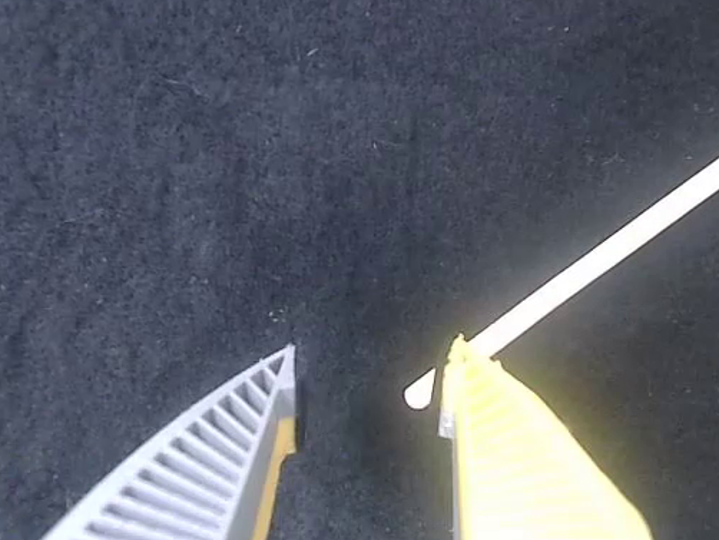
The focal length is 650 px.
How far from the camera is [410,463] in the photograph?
14.7cm

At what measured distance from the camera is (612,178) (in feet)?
0.496

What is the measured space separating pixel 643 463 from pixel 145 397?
113 mm

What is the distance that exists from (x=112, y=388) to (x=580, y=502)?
10.4 cm

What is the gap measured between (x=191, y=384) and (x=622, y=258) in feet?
0.337

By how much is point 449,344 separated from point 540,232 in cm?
3.4

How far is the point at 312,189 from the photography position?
0.150m

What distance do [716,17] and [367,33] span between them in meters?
0.083

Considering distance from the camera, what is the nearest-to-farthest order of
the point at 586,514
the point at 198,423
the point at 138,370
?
the point at 586,514
the point at 198,423
the point at 138,370

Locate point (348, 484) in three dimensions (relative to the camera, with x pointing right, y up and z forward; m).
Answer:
(-0.002, -0.048, 0.147)

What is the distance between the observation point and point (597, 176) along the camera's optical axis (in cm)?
15.1

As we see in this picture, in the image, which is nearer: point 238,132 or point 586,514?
point 586,514

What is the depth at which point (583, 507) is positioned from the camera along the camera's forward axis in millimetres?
84

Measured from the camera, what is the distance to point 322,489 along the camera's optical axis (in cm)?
14.7

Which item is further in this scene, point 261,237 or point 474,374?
point 261,237

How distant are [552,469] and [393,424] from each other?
0.193ft

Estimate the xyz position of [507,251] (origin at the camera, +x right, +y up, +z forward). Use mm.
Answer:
(34, 4, 150)

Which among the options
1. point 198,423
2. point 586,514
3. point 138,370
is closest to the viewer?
point 586,514

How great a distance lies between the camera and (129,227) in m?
0.149

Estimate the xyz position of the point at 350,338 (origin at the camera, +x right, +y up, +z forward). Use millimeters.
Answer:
(-2, -16, 148)

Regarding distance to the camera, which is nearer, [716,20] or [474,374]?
[474,374]

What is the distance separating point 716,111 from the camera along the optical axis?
15.2 cm

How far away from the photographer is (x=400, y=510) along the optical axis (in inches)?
5.78
